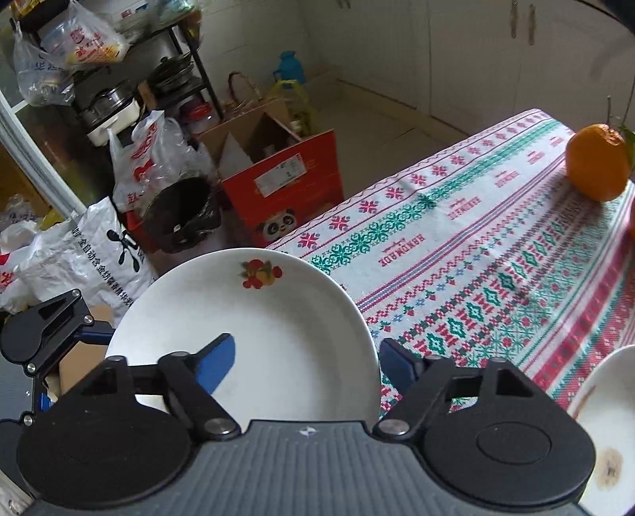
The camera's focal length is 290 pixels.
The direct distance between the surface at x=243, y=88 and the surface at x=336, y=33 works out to 0.564 m.
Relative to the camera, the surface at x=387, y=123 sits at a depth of 1.249 m.
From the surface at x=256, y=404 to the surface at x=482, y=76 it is 1.121 m.
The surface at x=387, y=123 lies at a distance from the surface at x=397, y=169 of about 0.348 m.
